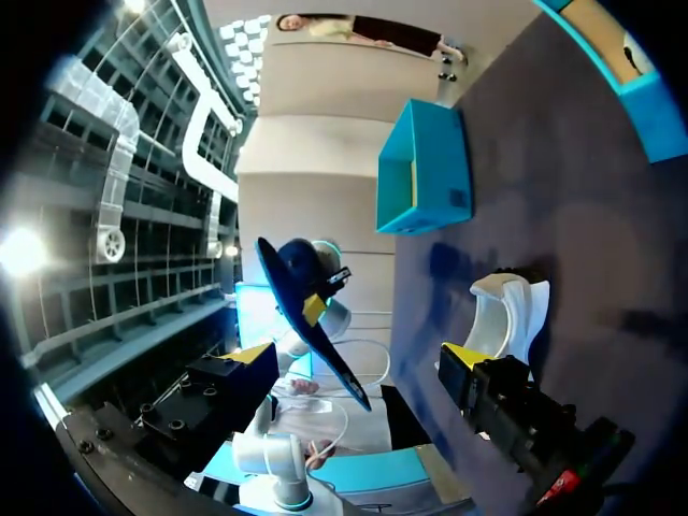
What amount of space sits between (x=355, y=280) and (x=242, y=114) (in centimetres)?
592.8

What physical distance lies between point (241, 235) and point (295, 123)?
1.17 meters

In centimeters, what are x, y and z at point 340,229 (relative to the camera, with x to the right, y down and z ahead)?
(-16.3, -30.3, 194.3)

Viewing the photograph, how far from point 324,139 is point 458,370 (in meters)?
2.04

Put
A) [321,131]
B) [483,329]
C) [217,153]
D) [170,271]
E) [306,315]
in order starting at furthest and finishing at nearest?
[217,153] > [170,271] > [321,131] > [483,329] > [306,315]

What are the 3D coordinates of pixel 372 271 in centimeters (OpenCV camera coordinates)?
(12.6, 6.5, 213.7)

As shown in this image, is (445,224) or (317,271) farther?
(445,224)

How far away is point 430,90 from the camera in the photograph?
5.631ft

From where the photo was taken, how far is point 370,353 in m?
2.11

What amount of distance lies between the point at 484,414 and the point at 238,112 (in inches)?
276.49

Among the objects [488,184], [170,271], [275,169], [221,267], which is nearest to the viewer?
[488,184]

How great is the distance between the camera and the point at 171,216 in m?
3.86

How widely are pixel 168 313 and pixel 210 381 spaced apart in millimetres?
6697

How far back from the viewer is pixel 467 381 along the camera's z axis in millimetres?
74

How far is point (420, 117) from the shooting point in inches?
17.17

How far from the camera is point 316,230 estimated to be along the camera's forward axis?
6.306ft

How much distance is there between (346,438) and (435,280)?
666 millimetres

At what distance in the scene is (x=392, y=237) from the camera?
2.05 metres

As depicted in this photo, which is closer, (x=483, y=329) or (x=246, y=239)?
(x=483, y=329)

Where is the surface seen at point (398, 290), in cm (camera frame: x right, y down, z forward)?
(16.9, 11.3, 96.3)

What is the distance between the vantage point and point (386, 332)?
2331mm

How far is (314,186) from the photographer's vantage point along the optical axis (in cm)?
170.0

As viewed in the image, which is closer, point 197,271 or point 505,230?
point 505,230
